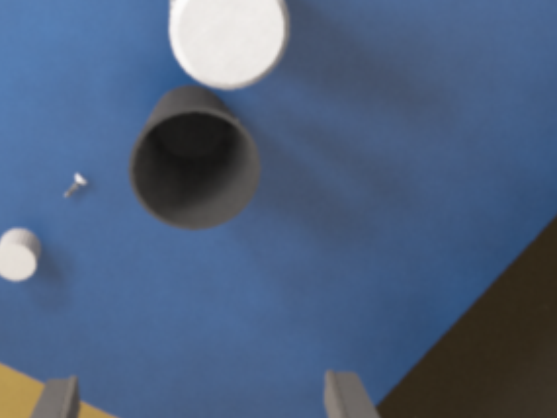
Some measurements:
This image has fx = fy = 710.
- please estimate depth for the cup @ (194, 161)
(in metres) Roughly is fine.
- ~0.54 m.
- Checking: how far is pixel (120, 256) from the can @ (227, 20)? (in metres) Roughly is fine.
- ~0.25 m.
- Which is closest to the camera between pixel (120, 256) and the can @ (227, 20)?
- The can @ (227, 20).
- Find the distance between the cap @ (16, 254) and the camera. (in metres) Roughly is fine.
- ~0.53 m.
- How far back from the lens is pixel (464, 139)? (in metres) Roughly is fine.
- ~0.57 m.
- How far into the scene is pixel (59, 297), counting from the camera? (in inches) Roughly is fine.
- ~23 in.
